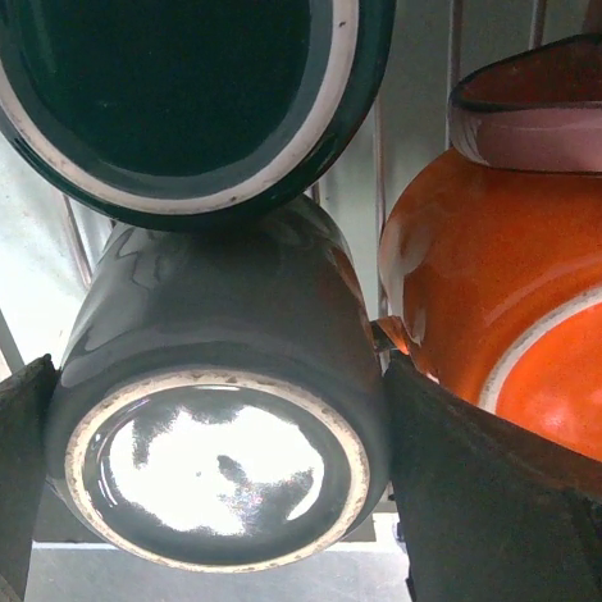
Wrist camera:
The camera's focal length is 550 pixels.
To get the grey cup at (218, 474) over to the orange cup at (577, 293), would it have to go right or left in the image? right
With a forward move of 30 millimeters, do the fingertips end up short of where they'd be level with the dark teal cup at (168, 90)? nope
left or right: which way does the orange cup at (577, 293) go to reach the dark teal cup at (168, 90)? left
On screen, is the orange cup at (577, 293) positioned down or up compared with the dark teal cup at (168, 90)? down
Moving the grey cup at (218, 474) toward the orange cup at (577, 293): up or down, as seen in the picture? up
